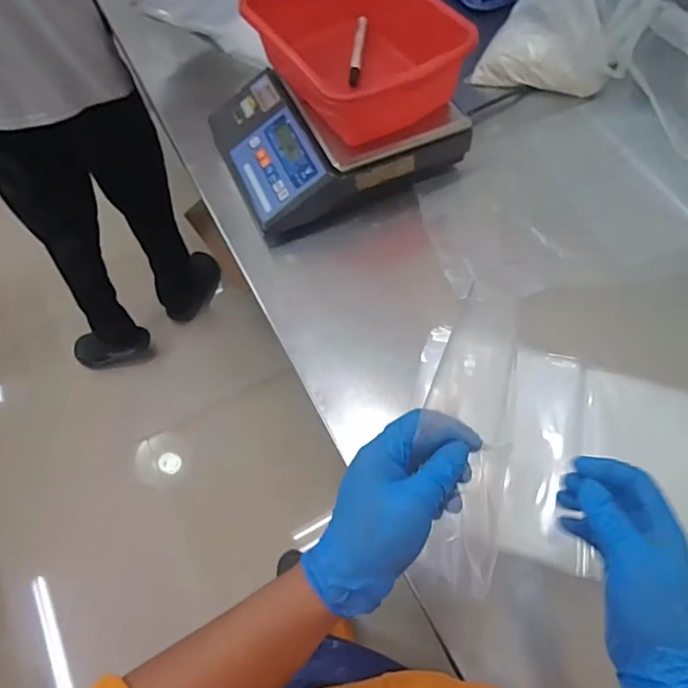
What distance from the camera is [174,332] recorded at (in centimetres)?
174.0

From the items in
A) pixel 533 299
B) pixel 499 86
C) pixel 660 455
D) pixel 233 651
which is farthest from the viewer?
pixel 499 86

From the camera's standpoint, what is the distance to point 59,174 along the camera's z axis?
1.296 m

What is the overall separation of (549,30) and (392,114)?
37.3 cm

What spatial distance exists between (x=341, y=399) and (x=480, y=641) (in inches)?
11.54

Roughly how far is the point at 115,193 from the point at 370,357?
1.030m

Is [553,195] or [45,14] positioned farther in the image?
[45,14]

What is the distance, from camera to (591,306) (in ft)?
2.159

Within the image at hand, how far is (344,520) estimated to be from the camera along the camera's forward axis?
358 mm

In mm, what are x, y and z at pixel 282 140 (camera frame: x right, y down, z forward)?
(-85, -285, 759)

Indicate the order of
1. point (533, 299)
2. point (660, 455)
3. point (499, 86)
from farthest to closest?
point (499, 86), point (533, 299), point (660, 455)

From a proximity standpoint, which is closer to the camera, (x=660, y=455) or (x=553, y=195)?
(x=660, y=455)

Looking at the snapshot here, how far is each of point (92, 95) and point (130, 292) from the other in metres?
0.658

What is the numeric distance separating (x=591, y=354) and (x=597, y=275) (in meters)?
0.109

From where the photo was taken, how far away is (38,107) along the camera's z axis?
1.034 metres

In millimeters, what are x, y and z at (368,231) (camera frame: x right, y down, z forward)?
(36, -160, 764)

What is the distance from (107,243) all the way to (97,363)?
1.292 feet

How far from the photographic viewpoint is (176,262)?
1625 millimetres

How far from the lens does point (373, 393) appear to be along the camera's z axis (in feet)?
2.117

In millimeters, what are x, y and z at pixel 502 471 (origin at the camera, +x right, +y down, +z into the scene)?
(169, 136, 562)

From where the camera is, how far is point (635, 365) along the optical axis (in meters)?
0.628

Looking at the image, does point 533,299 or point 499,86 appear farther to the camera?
point 499,86

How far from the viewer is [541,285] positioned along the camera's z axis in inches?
26.74
